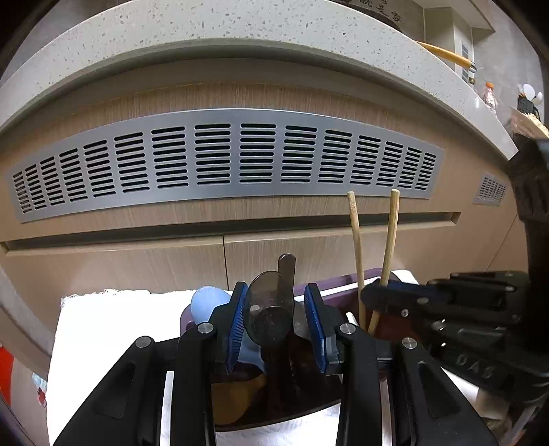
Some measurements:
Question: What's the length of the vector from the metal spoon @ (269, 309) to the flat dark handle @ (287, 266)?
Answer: 32 mm.

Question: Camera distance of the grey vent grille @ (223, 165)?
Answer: 171 mm.

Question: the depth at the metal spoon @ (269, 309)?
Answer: 119 mm.

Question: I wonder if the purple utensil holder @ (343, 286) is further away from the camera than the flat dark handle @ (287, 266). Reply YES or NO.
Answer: YES.

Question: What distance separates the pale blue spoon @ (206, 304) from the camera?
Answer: 127 mm.

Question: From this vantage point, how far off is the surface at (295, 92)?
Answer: 148 mm.

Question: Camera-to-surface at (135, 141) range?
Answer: 137 mm.

